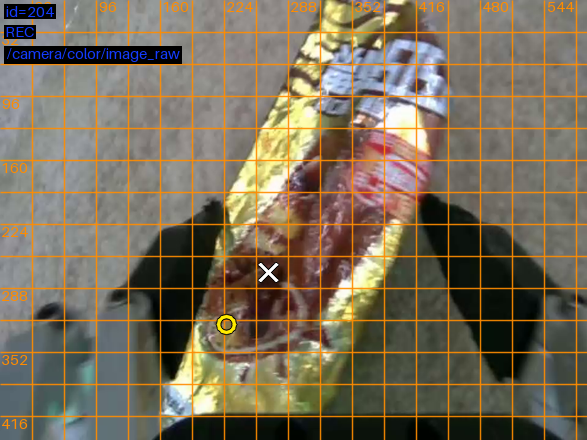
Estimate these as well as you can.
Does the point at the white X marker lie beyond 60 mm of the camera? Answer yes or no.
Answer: yes
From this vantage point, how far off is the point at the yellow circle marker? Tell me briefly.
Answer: Depth: 115 mm.
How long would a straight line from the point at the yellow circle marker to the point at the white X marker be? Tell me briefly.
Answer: Best guess: 22 mm.
